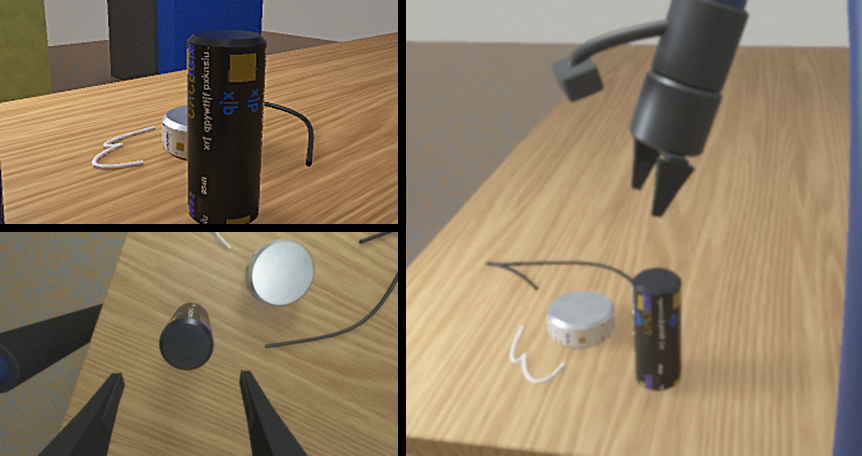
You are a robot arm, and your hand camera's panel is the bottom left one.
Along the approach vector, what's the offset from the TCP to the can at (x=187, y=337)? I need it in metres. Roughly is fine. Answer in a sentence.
The forward offset of the can at (x=187, y=337) from the gripper's fingertips along the approach axis is 0.08 m.

